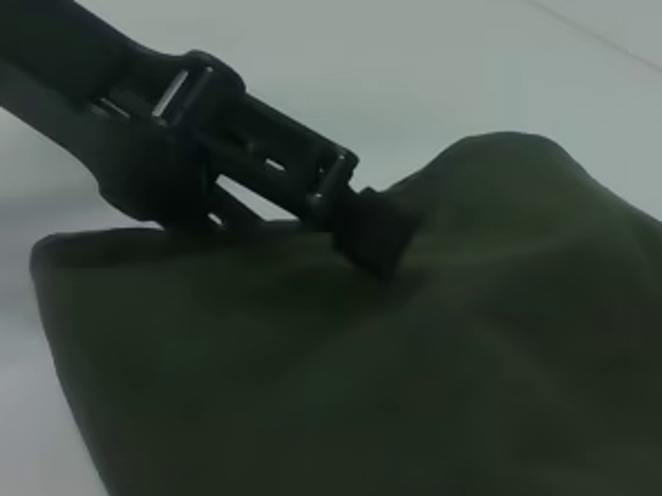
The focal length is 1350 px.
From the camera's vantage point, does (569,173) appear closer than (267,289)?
No

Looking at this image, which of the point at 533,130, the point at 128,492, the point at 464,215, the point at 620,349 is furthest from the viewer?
the point at 533,130

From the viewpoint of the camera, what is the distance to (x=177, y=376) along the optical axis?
0.41m

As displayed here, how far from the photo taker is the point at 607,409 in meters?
0.40

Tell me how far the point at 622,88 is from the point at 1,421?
1.064ft

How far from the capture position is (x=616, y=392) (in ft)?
1.32

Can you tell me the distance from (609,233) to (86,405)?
0.20 m

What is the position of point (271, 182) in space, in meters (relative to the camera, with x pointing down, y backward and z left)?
(-0.021, -0.433, 0.019)

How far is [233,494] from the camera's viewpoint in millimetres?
367

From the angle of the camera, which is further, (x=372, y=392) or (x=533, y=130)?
(x=533, y=130)

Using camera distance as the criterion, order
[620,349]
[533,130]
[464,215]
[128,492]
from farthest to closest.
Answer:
[533,130] > [464,215] > [620,349] > [128,492]

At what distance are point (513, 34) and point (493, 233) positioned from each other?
0.21m

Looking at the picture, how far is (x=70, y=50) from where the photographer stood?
0.41m

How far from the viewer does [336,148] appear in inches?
17.24

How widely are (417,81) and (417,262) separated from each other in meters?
0.17

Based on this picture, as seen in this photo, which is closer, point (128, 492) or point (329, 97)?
point (128, 492)

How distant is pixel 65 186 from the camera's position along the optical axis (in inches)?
21.09

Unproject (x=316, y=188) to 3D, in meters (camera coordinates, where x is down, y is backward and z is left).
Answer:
(-0.019, -0.436, 0.005)

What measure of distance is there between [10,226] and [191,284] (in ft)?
0.31

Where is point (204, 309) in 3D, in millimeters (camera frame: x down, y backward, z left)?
(20, -442, 41)

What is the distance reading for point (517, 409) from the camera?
0.40m

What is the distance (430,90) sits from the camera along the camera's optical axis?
0.61m

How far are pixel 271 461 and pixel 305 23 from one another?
0.35 metres
